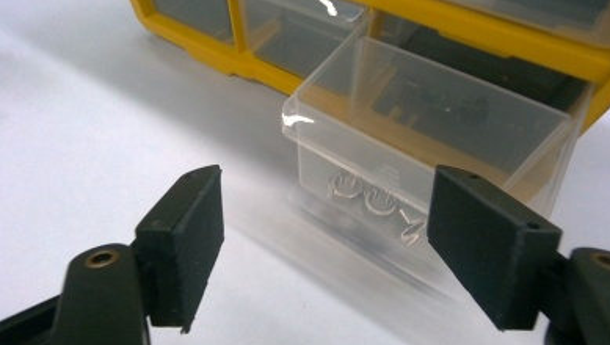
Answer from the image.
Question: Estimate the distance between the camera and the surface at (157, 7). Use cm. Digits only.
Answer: 33.8

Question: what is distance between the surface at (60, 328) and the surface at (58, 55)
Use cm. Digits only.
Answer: 39.4

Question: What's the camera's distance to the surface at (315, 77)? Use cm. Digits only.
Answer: 17.4

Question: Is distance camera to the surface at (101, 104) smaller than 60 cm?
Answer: yes

